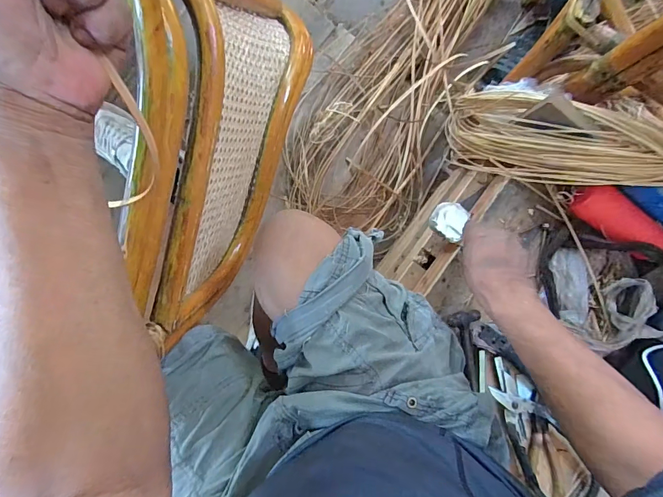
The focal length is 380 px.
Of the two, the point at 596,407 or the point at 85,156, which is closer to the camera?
the point at 85,156

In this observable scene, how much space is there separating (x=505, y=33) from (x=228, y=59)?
29.86 inches

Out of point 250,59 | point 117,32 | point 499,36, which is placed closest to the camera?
point 117,32

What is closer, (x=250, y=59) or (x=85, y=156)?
(x=85, y=156)

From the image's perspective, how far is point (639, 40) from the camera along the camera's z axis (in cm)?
43.3

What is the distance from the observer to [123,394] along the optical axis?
219 millimetres

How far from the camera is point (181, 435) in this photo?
1.381 ft

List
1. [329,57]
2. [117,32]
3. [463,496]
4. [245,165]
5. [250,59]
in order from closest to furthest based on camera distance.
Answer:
[117,32] < [463,496] < [250,59] < [245,165] < [329,57]

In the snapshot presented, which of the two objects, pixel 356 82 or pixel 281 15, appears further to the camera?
pixel 356 82

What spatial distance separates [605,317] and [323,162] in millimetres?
527

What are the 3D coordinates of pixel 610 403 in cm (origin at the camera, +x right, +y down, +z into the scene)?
(23.2, 12.9, 30.8)

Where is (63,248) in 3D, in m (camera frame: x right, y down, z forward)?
(-0.145, 0.000, 0.211)

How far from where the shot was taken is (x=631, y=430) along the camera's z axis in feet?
0.957

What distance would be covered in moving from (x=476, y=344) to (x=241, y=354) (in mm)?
331

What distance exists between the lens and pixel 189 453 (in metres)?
0.413

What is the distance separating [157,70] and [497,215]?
18.02 inches

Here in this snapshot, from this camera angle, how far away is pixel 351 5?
33.98 inches

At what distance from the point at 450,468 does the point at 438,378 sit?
0.352 feet

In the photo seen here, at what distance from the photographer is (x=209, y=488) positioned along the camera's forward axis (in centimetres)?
39.8

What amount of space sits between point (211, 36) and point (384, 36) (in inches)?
22.98

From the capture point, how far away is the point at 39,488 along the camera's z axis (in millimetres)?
199

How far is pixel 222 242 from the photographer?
0.587 meters

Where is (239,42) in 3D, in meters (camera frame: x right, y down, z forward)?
(-0.114, -0.256, 0.494)
